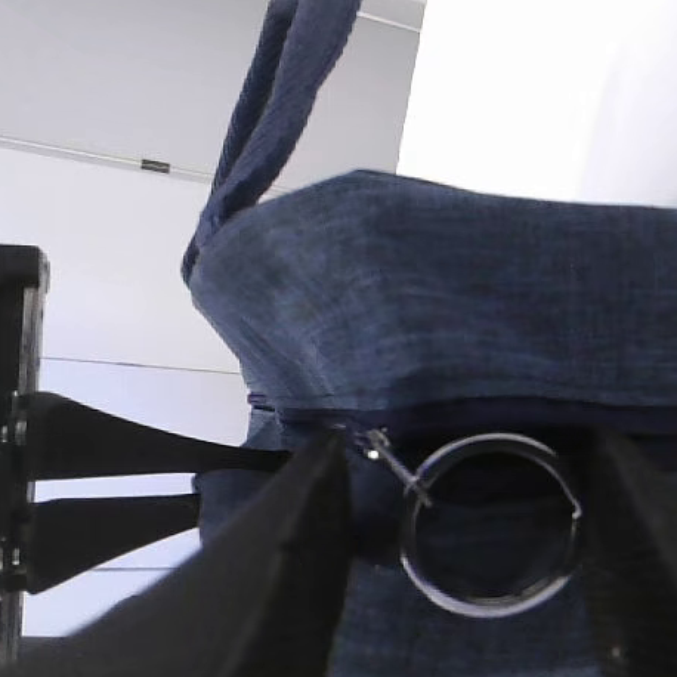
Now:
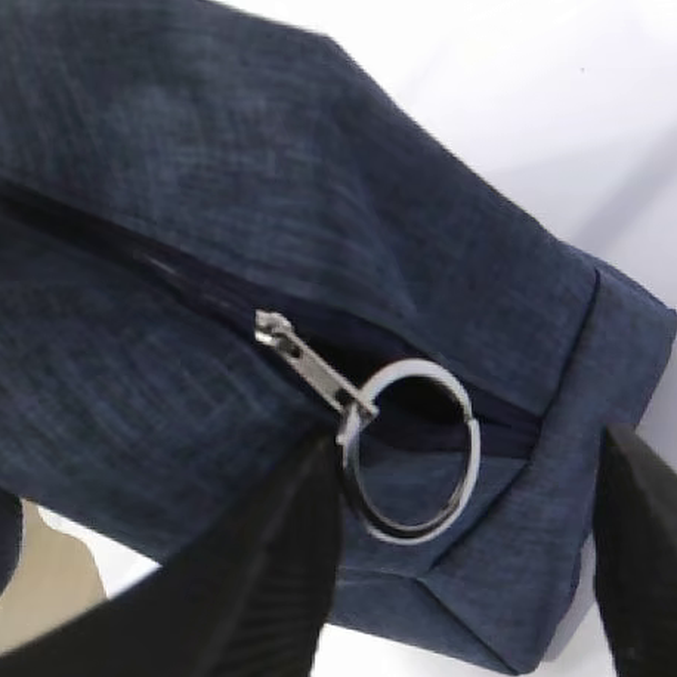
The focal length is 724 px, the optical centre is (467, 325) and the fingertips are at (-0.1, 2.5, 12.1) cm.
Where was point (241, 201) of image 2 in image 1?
[354, 345]
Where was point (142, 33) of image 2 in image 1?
[242, 254]
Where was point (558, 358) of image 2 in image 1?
out of view
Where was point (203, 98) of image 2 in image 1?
[295, 278]
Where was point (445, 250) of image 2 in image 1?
[554, 290]
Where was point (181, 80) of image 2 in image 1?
[278, 274]
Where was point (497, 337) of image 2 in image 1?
[673, 346]
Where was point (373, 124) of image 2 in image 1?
[421, 217]
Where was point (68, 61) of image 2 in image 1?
[231, 302]
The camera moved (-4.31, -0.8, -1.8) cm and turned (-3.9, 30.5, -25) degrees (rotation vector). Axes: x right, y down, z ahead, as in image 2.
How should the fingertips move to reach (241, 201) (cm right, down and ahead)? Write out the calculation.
In image 1: (354, 345)
Lens distortion: small
With the camera's turn undone = (354, 345) rotated by (3.9, -30.5, 25) degrees = (-97, 131)
Parallax in x = -97 − 241 = -338 px
Pixels from centre = -97 − 467 = -564 px
Depth = (focal length × move right − pixels from centre × move ahead) ÷ parallax = (724 × (-4.31) − (-564) × (-1.8)) ÷ (-338) = (-3120.44 − 1015.2) ÷ (-338) = -4135.64 ÷ (-338) = 12.2 cm
Right of the camera = (x − centre x) × depth ÷ focal length = (241 − 467) × 12.2 ÷ 724 = -3.8 cm
Down from the camera = (y − centre y) × depth ÷ focal length = (201 − 325) × 12.2 ÷ 724 = -2.1 cm
Offset = (right, down, depth) − fingertips = (-3.8, -2.1, 12.2) − (-0.1, 2.5, 12.1) = (-3.7, -4.6, 0.1) cm
If I closed now, would that point be between the fingertips? no
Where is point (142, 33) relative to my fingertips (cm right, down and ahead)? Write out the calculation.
In image 1: (242, 254)
Lens distortion: small
With the camera's turn undone = (242, 254) rotated by (3.9, -30.5, 25) degrees = (-222, -66)
Parallax in x = -222 − 142 = -364 px
Pixels from centre = -222 − 467 = -689 px
Depth = (focal length × move right − pixels from centre × move ahead) ÷ parallax = (724 × (-4.31) − (-689) × (-1.8)) ÷ (-364) = (-3120.44 − 1240.2) ÷ (-364) = -4360.64 ÷ (-364) = 12.0 cm
Right of the camera = (x − centre x) × depth ÷ focal length = (142 − 467) × 12.0 ÷ 724 = -5.4 cm
Down from the camera = (y − centre y) × depth ÷ focal length = (33 − 325) × 12.0 ÷ 724 = -4.8 cm
Offset = (right, down, depth) − fingertips = (-5.4, -4.8, 12.0) − (-0.1, 2.5, 12.1) = (-5.3, -7.3, -0.1) cm
If I closed now, would that point be between the fingertips? no
